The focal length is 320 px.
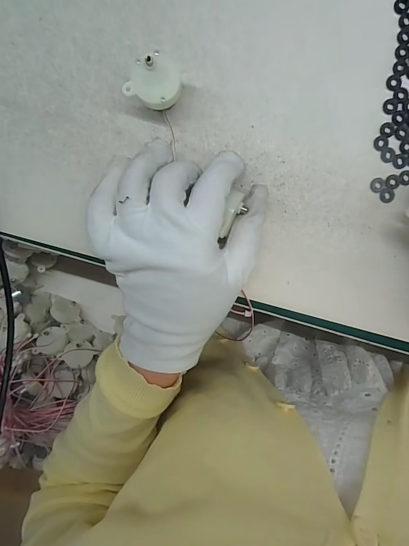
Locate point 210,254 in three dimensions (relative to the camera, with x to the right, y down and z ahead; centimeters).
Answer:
(0.4, -1.1, 19.8)

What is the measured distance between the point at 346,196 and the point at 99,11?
220mm

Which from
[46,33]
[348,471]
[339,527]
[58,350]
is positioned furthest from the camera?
[58,350]

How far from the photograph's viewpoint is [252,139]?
0.233m

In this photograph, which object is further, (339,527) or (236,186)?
(236,186)

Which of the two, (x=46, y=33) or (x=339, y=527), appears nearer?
(x=339, y=527)

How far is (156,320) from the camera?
0.709ft

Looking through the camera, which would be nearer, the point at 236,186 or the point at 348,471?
the point at 348,471

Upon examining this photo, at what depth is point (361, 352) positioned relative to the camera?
28.7cm

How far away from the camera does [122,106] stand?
0.230 metres

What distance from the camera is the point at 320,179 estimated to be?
0.776 feet

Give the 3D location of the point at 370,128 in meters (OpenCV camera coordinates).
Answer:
(0.121, -0.105, 0.232)

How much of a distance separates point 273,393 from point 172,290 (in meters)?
0.116

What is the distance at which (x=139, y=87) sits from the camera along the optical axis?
205mm

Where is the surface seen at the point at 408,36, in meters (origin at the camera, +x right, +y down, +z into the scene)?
(0.144, -0.167, 0.224)

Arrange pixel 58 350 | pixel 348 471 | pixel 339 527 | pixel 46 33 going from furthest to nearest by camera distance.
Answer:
pixel 58 350 → pixel 46 33 → pixel 348 471 → pixel 339 527

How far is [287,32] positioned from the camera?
22.3cm

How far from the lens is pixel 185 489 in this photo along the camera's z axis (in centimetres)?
18.1

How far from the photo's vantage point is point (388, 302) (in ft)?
0.807

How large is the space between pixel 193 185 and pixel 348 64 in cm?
14.4

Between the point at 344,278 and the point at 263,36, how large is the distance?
0.604 feet

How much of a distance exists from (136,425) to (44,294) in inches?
8.80

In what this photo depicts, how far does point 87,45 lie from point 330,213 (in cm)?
21.3
